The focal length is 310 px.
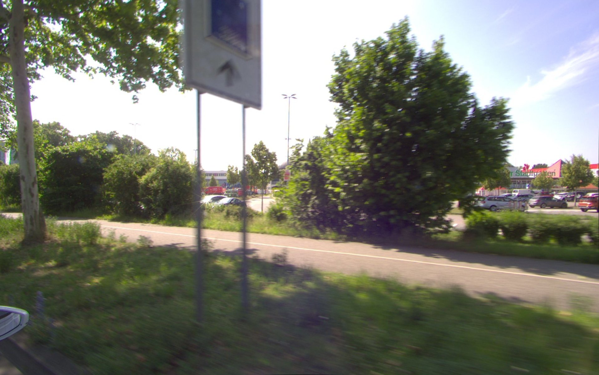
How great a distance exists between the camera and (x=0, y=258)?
5525mm

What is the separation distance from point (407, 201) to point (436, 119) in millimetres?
2440

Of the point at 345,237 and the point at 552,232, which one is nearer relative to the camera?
the point at 345,237

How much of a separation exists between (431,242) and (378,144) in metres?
3.17

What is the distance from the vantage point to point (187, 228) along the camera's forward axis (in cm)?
1321

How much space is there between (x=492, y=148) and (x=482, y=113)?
1095 millimetres

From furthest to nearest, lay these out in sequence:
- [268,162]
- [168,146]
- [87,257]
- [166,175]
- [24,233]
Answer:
[268,162] → [168,146] → [166,175] → [24,233] → [87,257]

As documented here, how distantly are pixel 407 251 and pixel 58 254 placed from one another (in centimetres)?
817

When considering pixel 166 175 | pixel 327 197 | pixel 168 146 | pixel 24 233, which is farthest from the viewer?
pixel 168 146

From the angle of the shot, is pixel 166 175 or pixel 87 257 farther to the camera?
pixel 166 175

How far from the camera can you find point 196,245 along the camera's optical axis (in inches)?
339

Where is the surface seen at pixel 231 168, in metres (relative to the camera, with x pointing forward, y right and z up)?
(48.27, -10.84, 3.70)

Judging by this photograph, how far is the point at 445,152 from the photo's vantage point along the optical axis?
900 centimetres

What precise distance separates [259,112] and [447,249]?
6.70 metres

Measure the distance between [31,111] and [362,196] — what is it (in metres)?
9.46

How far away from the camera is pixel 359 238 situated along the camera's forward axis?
9622mm

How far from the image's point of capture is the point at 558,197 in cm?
5357

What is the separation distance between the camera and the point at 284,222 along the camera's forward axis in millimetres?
11583

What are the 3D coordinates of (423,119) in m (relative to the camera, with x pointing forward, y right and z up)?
(9.32, 3.75, 2.16)

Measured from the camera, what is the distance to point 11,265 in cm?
555

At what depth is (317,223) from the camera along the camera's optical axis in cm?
1149

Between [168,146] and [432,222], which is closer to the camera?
[432,222]

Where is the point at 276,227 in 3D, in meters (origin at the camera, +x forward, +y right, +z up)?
(11.69, -0.91, -1.28)
